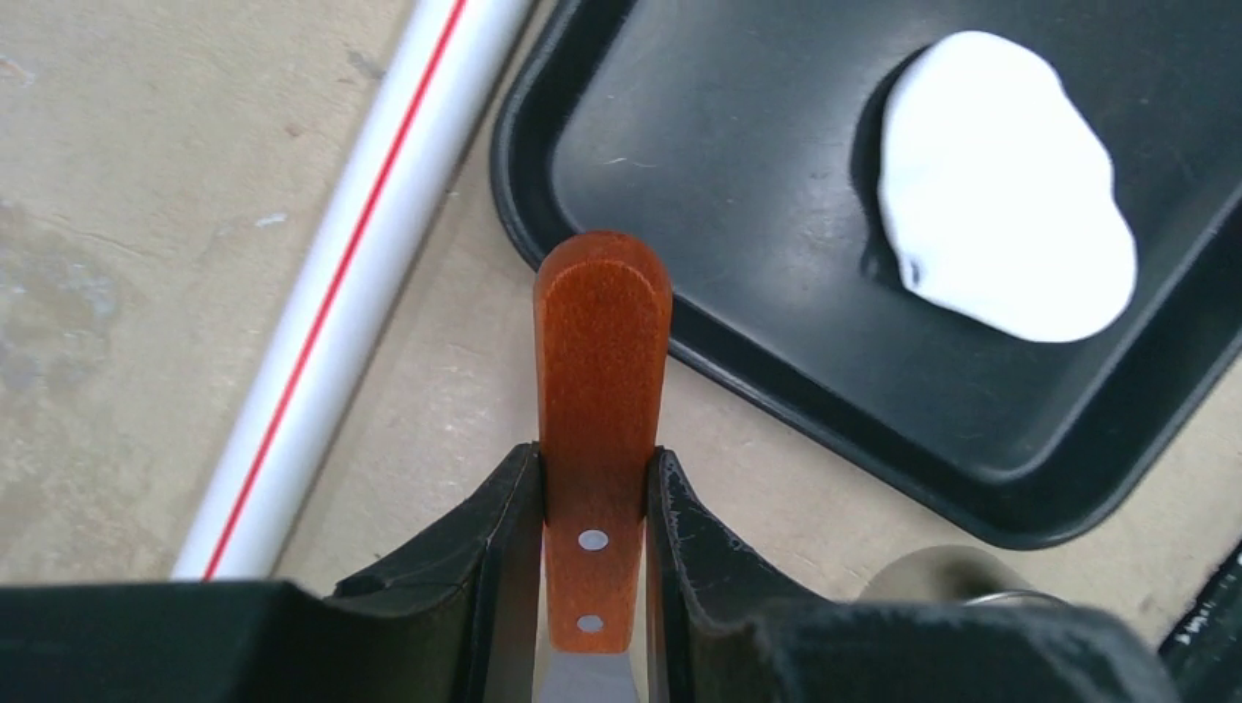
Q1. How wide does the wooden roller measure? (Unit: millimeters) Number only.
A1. 23

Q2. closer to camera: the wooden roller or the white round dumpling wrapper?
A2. wooden roller

